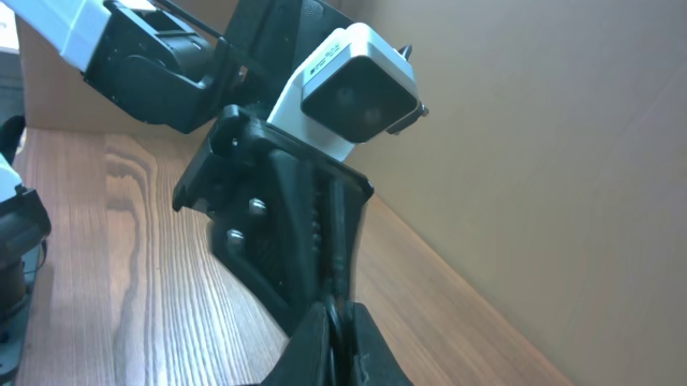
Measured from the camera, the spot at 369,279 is 67 cm away.
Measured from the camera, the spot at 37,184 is 61 cm away.
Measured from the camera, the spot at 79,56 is 22 cm away.
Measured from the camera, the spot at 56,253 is 50 cm away.
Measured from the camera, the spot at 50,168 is 66 cm away.
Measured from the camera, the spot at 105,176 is 69 cm away.
